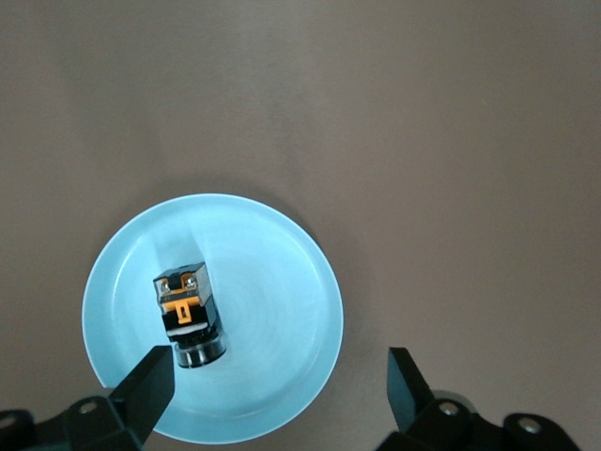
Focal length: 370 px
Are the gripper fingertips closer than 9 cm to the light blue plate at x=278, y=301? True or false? False.
